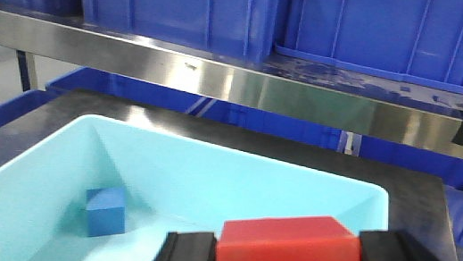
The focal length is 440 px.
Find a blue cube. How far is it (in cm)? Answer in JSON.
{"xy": [104, 202], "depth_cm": 44.2}
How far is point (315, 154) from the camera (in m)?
0.669
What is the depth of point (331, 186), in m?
0.438
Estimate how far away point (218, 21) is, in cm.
70.2
